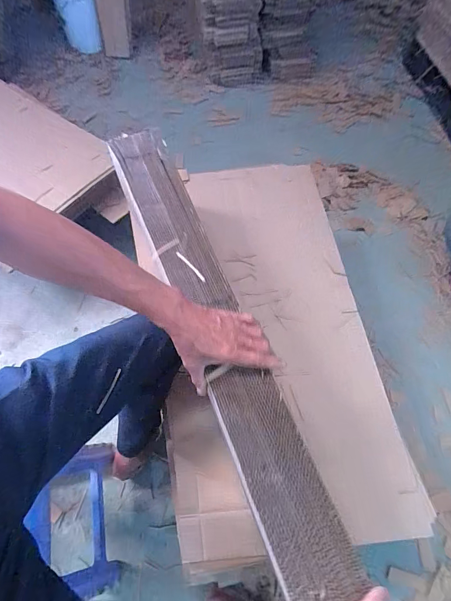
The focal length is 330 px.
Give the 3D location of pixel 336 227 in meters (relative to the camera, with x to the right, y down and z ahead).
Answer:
(0.399, -0.257, 1.276)

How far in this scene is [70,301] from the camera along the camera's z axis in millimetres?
1074

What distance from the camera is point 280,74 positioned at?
5.539 feet

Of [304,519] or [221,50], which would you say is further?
[221,50]

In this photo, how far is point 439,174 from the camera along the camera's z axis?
5.030ft

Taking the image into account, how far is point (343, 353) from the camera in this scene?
0.777m

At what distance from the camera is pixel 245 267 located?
0.853 metres

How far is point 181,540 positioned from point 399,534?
15.61 inches

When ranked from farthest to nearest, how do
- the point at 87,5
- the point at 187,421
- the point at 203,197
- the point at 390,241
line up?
the point at 87,5
the point at 390,241
the point at 203,197
the point at 187,421

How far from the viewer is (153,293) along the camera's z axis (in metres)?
0.427

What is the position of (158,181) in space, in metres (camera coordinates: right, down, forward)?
(-0.134, -0.230, 0.670)

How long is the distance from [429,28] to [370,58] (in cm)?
24.9

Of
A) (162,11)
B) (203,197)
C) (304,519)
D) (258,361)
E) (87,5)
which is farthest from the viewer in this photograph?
(162,11)

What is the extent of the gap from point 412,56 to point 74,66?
1555 mm

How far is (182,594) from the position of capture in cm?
70.7

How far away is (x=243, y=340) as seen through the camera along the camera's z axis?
479mm

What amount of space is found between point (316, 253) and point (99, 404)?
24.85 inches

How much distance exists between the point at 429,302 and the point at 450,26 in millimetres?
1228

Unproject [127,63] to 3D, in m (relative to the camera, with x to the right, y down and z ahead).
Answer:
(-0.491, -1.155, 1.718)

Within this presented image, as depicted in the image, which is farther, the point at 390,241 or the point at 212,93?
the point at 212,93

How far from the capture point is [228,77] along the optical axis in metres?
1.657

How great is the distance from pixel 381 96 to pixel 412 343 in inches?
46.91
